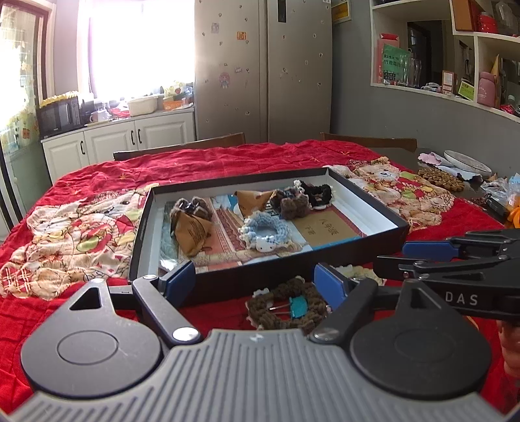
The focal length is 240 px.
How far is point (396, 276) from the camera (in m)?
0.163
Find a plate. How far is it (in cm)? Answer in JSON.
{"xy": [459, 160], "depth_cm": 64.4}
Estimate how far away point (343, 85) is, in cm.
145.7
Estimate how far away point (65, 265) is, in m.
0.247
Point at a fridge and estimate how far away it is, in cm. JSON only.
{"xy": [264, 55], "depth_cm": 128.2}
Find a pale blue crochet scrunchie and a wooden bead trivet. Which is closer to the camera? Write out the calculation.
Pale blue crochet scrunchie: pixel (264, 243), depth ≈ 27.4 cm
Wooden bead trivet: pixel (435, 176), depth ≈ 54.6 cm
Comparison: 27.4 < 54.6
Closer: pale blue crochet scrunchie
